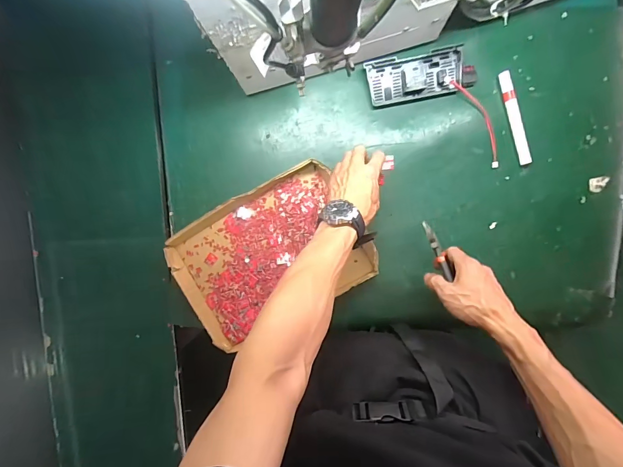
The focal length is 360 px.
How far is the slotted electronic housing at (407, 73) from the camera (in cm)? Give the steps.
Edges: (368, 85), (462, 66)
Real size ≈ 15.7 cm
Size in the image = sqrt((462 - 368)^2 + (85 - 66)^2) = 96 px
Depth = focal length * real size / size in the image = 360 * 15.7 / 96 = 58.9 cm
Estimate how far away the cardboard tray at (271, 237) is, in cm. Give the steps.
Edges: (201, 325), (373, 234)
Real size ≈ 34.6 cm
Size in the image = sqrt((373 - 201)^2 + (325 - 234)^2) = 195 px
Depth = focal length * real size / size in the image = 360 * 34.6 / 195 = 63.9 cm
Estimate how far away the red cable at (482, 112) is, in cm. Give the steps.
Edges: (452, 80), (498, 167)
Real size ≈ 15.9 cm
Size in the image = sqrt((498 - 452)^2 + (167 - 80)^2) = 98 px
Depth = focal length * real size / size in the image = 360 * 15.9 / 98 = 58.4 cm
